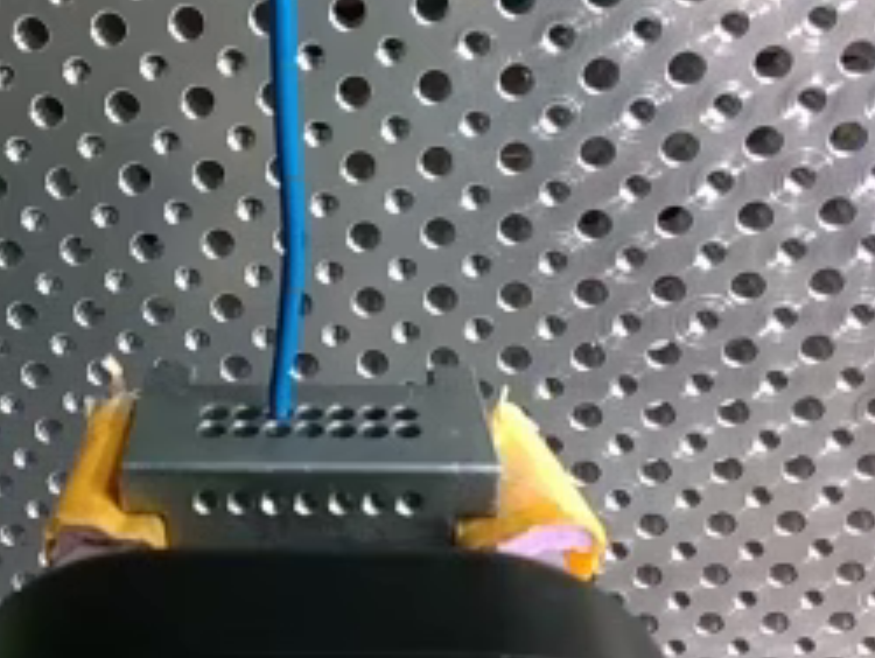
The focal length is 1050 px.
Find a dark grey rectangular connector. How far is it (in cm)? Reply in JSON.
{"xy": [365, 474], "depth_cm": 11.5}
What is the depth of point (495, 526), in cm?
11.6
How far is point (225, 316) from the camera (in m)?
0.30
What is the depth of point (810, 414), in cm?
30.0
